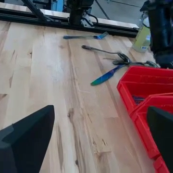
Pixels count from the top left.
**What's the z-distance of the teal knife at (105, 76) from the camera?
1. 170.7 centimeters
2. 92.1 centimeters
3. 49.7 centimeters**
3

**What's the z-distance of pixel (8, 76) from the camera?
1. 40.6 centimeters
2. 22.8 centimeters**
1

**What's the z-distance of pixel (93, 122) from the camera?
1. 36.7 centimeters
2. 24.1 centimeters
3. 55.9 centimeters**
1

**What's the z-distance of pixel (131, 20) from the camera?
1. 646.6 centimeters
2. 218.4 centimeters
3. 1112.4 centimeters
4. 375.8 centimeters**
4

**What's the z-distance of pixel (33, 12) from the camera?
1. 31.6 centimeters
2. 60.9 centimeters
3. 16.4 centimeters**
2

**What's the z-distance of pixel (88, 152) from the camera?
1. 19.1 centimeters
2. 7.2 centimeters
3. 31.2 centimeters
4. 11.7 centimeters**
3

